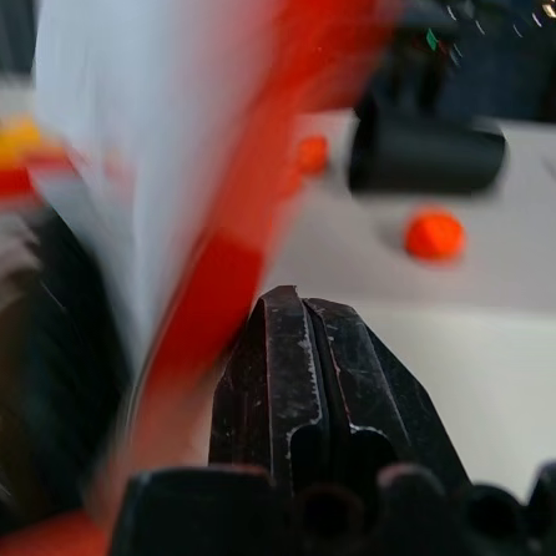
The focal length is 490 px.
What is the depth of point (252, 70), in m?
0.104
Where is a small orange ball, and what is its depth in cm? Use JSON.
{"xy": [434, 231], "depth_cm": 35.3}
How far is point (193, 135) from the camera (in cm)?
11.4
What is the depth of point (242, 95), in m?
0.107
